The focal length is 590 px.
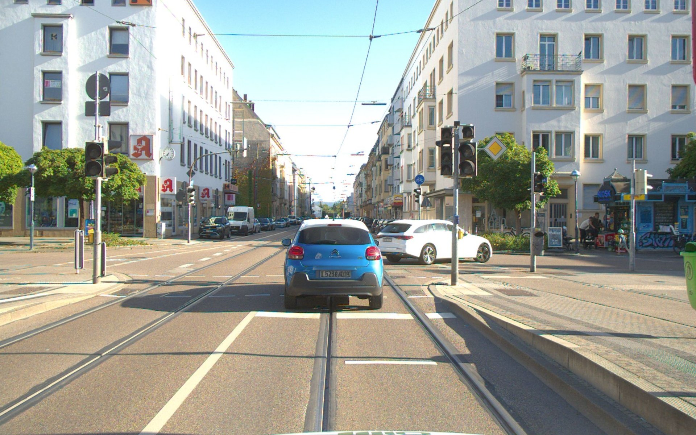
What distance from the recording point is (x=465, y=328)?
8325 mm

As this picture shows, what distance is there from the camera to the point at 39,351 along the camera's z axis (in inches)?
267

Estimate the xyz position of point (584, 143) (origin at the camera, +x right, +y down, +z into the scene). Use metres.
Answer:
(17.24, -5.02, 43.68)

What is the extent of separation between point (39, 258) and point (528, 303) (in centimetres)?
1954

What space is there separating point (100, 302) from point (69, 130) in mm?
31616

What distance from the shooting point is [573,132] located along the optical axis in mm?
38774

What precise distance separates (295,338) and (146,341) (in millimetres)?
1861

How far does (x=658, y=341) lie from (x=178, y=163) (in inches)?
1630

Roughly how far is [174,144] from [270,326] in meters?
36.9

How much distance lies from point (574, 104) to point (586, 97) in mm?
1767

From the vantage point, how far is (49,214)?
39.0 metres

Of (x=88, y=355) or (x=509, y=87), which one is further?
(x=509, y=87)

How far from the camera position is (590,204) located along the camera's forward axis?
3982 centimetres

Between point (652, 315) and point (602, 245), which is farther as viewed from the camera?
point (602, 245)

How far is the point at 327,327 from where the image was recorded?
28.3ft

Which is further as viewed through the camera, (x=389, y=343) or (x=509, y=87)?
(x=509, y=87)

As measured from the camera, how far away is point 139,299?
11089 millimetres

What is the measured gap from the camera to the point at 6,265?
19.5m

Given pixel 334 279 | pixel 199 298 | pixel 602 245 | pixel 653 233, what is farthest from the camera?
pixel 602 245

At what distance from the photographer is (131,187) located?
30.8 meters

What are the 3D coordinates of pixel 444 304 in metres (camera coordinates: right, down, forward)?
(1.65, 1.56, 10.61)

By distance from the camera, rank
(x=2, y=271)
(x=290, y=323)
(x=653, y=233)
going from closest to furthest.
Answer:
(x=290, y=323) < (x=2, y=271) < (x=653, y=233)

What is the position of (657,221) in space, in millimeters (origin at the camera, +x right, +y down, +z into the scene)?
(15942, 361, 30773)
